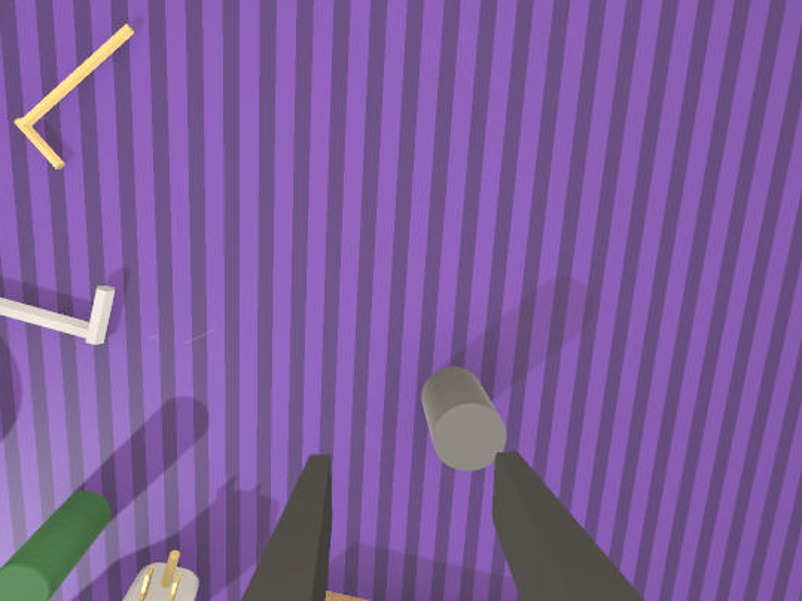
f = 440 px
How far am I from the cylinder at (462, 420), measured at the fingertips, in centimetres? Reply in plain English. Estimated at 8.6 cm.
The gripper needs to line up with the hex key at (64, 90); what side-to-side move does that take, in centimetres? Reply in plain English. It's 13.4 cm left.
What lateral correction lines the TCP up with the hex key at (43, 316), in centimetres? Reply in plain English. Roughly 15.3 cm left.
